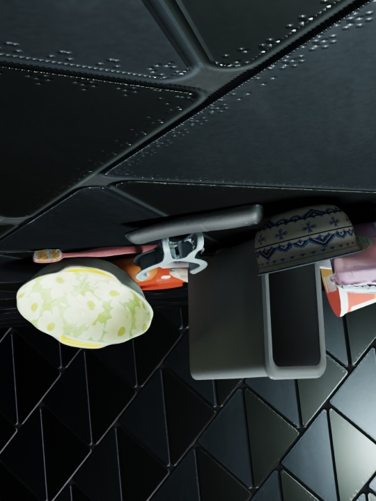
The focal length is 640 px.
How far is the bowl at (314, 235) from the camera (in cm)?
68.9
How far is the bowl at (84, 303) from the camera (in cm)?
91.8
